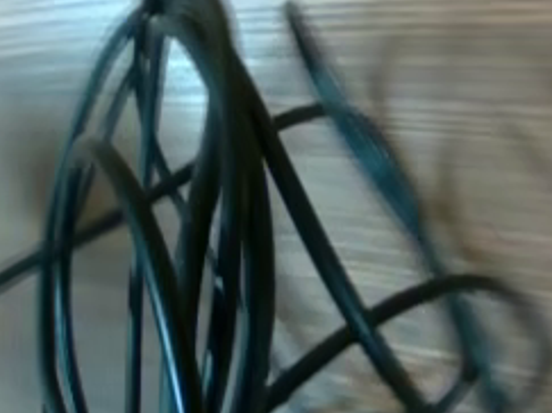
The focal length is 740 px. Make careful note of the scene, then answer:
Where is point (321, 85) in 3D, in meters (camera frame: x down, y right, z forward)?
(-0.033, 0.012, 0.203)

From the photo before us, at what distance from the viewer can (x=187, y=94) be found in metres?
0.222

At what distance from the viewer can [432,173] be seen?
192mm

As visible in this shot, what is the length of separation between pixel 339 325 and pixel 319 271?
20mm

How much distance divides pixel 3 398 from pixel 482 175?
19.9 cm

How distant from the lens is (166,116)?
0.227 m

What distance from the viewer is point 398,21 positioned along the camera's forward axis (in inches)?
7.55

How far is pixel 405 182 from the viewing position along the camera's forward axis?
0.643ft

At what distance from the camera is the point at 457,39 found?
18.6 cm

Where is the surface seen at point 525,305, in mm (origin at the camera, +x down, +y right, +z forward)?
(24, 60, 186)

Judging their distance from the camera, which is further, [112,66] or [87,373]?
[87,373]

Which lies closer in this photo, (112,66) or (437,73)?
(437,73)

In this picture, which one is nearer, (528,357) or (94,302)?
(528,357)

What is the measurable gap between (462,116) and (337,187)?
0.123 ft

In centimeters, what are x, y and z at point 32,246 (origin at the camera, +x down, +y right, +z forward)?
(1.4, -8.9, 26.1)

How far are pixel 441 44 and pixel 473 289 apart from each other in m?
0.062

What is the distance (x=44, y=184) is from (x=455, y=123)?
143mm

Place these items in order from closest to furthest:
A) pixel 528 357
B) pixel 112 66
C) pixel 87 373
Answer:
pixel 528 357 → pixel 112 66 → pixel 87 373

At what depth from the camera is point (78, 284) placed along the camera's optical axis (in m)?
0.253

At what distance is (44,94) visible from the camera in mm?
250

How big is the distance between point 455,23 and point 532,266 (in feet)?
0.202

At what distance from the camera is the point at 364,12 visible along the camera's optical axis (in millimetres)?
196

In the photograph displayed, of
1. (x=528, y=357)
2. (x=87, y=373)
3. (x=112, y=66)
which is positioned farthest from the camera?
(x=87, y=373)
